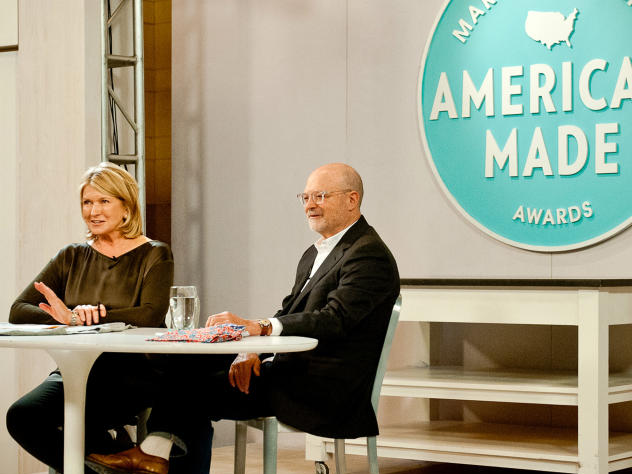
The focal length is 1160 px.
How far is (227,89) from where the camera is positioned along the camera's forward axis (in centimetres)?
641

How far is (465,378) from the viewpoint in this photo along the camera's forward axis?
4.83 meters

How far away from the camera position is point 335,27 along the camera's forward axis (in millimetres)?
6051

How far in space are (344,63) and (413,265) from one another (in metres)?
1.13

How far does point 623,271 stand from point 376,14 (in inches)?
72.0

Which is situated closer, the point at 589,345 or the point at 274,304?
the point at 589,345

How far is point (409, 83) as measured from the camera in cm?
579

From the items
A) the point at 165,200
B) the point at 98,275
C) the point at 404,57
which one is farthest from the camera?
the point at 165,200

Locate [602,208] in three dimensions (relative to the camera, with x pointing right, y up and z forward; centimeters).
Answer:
(128, 13, 518)

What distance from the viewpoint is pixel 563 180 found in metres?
5.27

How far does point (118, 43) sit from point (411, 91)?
1.54m

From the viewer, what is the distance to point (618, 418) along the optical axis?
5.25 metres

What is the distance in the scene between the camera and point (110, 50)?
5.97 meters

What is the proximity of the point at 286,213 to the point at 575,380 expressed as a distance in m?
2.02

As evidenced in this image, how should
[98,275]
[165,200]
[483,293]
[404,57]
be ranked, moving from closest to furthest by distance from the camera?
[98,275], [483,293], [404,57], [165,200]

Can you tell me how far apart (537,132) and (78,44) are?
7.39 ft

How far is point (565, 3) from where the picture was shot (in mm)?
5299

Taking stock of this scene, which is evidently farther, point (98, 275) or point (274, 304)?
point (274, 304)

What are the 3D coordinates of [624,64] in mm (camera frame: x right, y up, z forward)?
(1372, 768, 5144)

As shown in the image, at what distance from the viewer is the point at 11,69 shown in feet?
19.7

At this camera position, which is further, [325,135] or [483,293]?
[325,135]

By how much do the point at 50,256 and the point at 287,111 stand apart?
1450mm

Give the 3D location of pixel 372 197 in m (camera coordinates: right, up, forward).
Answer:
(0.29, 0.20, 5.88)
